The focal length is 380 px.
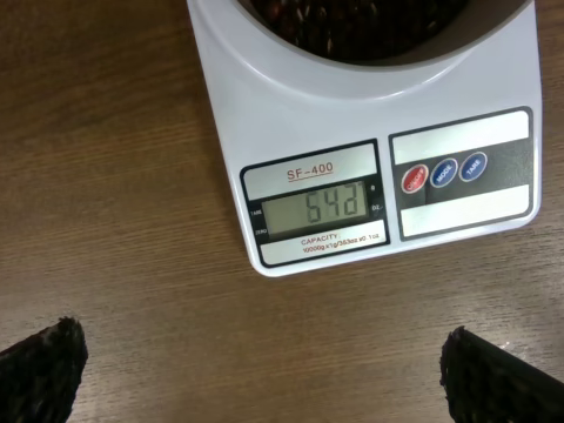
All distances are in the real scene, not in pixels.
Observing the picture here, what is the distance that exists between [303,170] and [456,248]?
10.1 cm

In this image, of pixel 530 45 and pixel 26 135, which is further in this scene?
pixel 26 135

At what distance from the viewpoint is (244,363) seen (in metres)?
0.230

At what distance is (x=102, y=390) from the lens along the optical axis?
0.765 feet

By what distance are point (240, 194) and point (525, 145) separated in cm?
14.1

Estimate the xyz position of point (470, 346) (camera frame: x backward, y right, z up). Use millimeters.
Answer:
(-89, 44, -31)

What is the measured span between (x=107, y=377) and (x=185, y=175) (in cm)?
13.6

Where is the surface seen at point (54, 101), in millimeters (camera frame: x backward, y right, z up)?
(-202, -123, 60)

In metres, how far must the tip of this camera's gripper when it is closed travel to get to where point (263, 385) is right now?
0.156

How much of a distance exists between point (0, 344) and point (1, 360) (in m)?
0.206

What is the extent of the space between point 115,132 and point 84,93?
0.085 feet

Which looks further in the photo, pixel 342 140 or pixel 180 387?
pixel 180 387

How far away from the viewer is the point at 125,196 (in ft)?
0.694

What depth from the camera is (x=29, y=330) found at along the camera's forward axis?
226mm

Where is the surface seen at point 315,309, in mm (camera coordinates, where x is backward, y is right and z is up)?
(-224, 19, -57)

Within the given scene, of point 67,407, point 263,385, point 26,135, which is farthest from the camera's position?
point 263,385

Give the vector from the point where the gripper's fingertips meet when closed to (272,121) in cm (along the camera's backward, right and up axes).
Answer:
(-8.6, -0.1, 7.7)

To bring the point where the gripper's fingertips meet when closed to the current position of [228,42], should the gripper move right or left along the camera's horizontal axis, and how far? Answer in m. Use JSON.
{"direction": "left", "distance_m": 0.020}

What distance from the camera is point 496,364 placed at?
0.260ft

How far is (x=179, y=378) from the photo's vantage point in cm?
23.2

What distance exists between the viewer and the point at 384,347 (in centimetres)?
22.8

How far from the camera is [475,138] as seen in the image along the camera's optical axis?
0.609ft

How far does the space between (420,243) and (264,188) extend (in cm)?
8.6

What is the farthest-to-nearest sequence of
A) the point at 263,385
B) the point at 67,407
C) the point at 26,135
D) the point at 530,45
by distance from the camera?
the point at 263,385
the point at 26,135
the point at 530,45
the point at 67,407

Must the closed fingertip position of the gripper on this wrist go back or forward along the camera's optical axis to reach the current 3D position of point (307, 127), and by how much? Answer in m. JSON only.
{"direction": "forward", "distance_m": 0.087}

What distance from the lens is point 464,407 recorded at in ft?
0.299

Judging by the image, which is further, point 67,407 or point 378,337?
point 378,337
